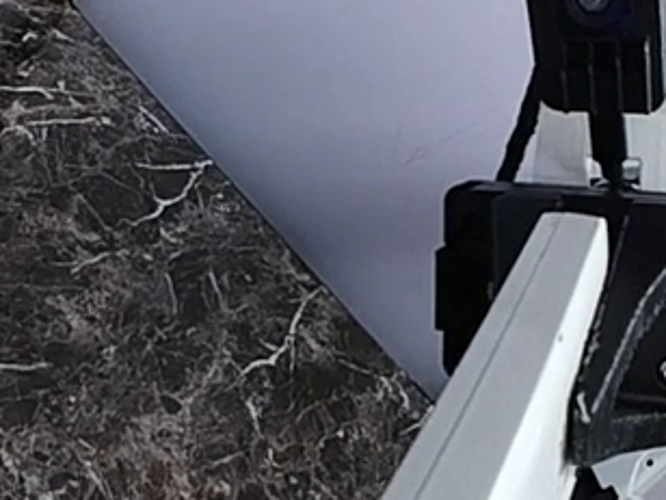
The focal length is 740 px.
> Find the distance between the point at (295, 237) and the camera. A rough figure will do.
84cm
> I need the depth offset of the point at (442, 143) relative to the point at (40, 321), please. A rough figure will do.
29cm
> Can you measure the point at (40, 321) to the point at (604, 356)? A rough figure will do.
41cm
> Which one is less deep in the scene, the point at (366, 191) or the point at (604, 356)?
the point at (604, 356)
